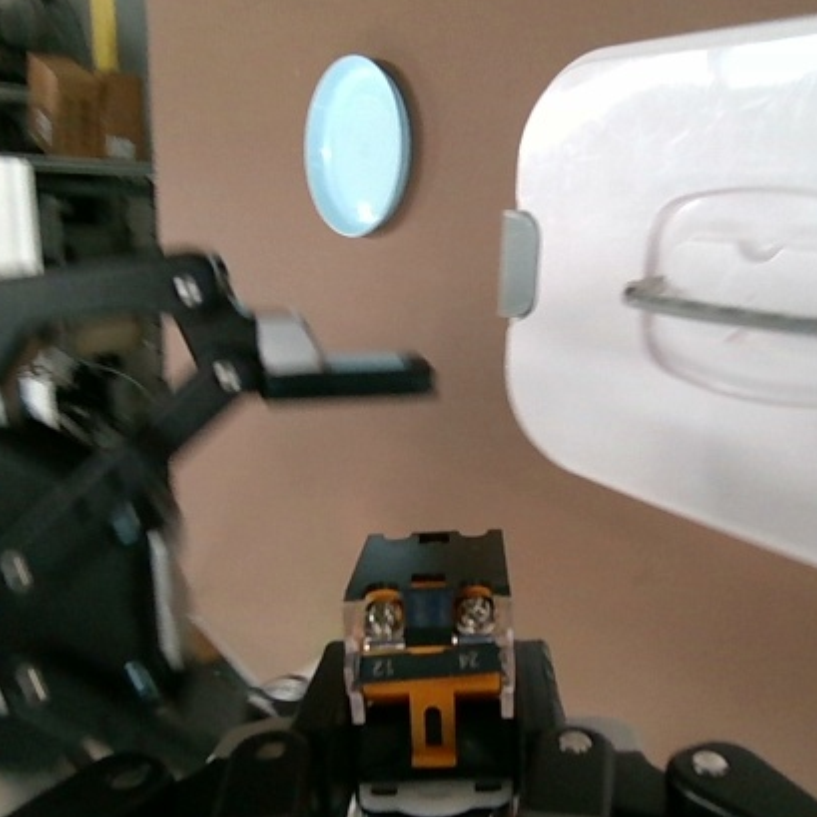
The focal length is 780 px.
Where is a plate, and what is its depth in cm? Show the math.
Position in the image: (356, 118)
Edge pixels: (357, 56), (357, 236)
Size in pixels = 236 - 56 = 180 px
Actual size ≈ 18.6 cm
Depth = focal length × actual size / size in pixels = 780 × 18.6 / 180 = 80.6 cm
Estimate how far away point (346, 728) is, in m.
0.136
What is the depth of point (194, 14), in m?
1.120
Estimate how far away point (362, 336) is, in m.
0.898
